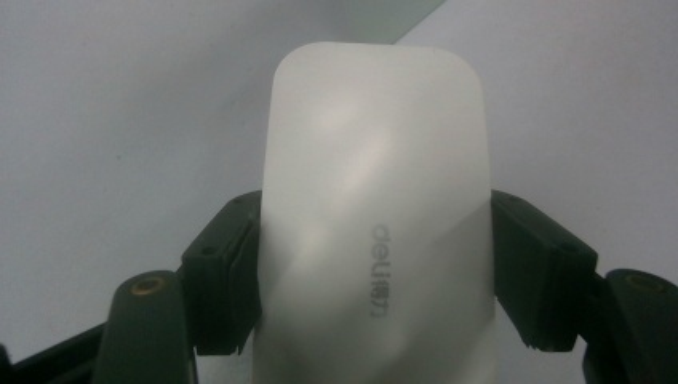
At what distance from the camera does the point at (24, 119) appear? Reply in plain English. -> It's 139 millimetres away.
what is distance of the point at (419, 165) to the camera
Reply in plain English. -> Maybe 90 millimetres.
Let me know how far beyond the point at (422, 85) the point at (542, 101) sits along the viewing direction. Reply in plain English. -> Estimated 53 millimetres.
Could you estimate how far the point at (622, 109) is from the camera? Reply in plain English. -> It's roughly 149 millimetres from the lens.
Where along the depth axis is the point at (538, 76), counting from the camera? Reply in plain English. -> 152 millimetres, roughly.
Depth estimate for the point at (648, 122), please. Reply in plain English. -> It's about 148 millimetres away.
